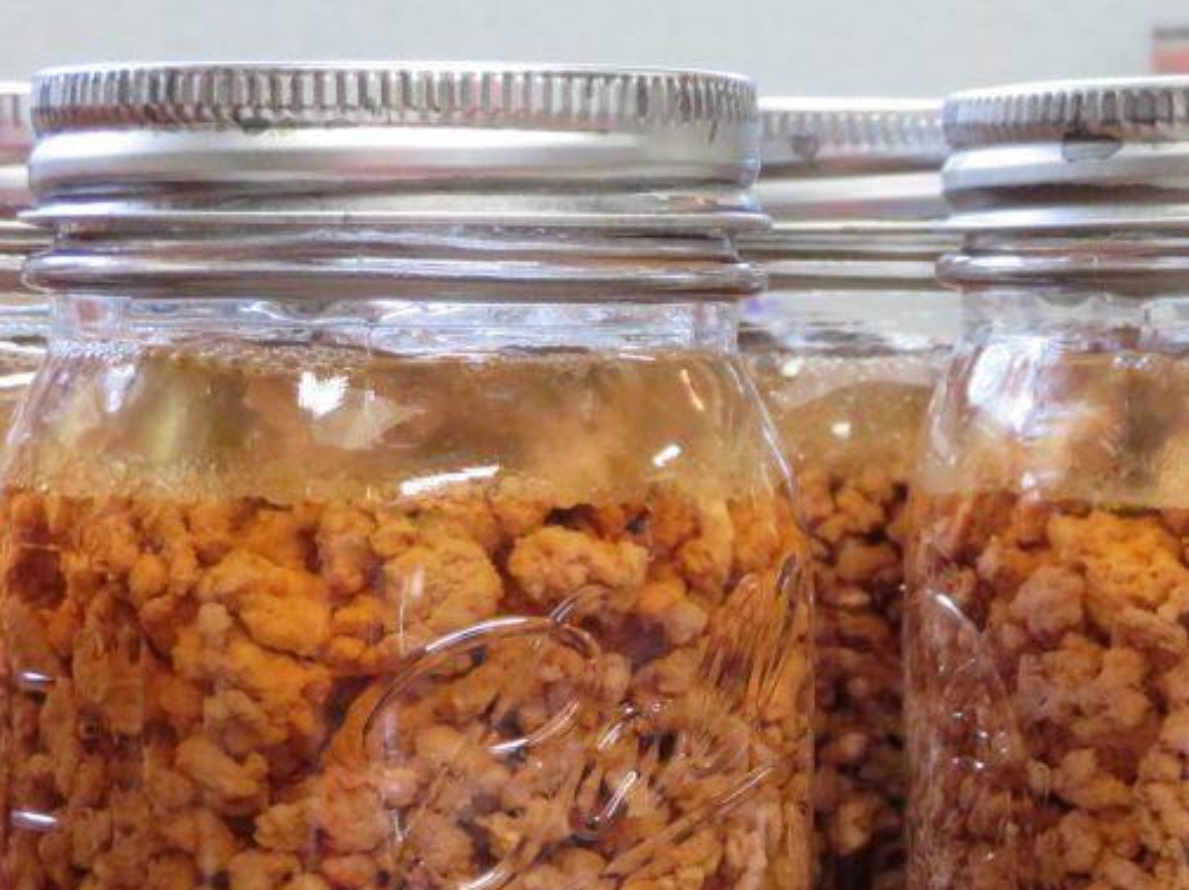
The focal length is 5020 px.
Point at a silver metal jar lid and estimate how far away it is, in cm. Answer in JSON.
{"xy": [396, 177], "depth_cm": 47.9}
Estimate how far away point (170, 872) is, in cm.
48.6
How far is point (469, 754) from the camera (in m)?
0.48
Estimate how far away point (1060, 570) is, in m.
0.53
